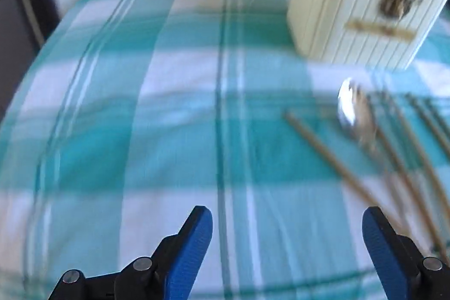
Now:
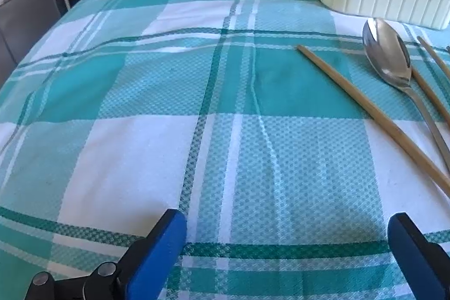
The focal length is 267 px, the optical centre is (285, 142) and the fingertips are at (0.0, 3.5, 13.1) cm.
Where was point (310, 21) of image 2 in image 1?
[291, 81]
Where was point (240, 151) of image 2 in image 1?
[256, 220]
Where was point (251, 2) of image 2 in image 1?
[236, 57]
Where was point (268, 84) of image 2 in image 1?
[266, 157]
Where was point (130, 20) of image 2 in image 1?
[121, 72]
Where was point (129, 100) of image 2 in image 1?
[150, 177]
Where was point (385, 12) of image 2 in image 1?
[355, 61]
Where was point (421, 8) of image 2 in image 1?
[388, 55]
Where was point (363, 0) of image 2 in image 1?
[337, 52]
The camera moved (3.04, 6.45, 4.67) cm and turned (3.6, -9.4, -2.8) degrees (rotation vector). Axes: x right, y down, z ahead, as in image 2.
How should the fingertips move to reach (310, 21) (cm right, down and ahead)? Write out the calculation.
Same point in image 1: (291, 81)
Lens distortion: too large to triangulate
Estimated depth ≈ 22.8 cm
Right of the camera ≈ 2.3 cm
Down from the camera ≈ -11.2 cm
From the fingertips = (right, down, depth) − fingertips = (2.3, -11.2, 22.8) − (0.0, 3.5, 13.1) = (2.3, -14.7, 9.7) cm
Between the fingers? no
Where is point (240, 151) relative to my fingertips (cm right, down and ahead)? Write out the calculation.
Same point in image 1: (256, 220)
Lens distortion: small
Corrected for the turn = (256, 220) rotated by (-3.6, 9.4, 2.8) degrees = (296, 238)
Shift in y = 238 − 151 = 87 px
Pixels from centre = 238 − 142 = 96 px
Depth = (focal length × move down − pixels from centre × move ahead) ÷ shift = (267 × 6.45 − 96 × 4.67) ÷ 87 = (1722.15 − 448.32) ÷ 87 = 1273.83 ÷ 87 = 14.6 cm
Right of the camera = (x − centre x) × depth ÷ focal length = (240 − 285) × 14.6 ÷ 267 = -2.5 cm
Down from the camera = (y − centre y) × depth ÷ focal length = (151 − 142) × 14.6 ÷ 267 = 0.5 cm
From the fingertips = (right, down, depth) − fingertips = (-2.5, 0.5, 14.6) − (0.0, 3.5, 13.1) = (-2.5, -3.0, 1.5) cm
Between the fingers? no
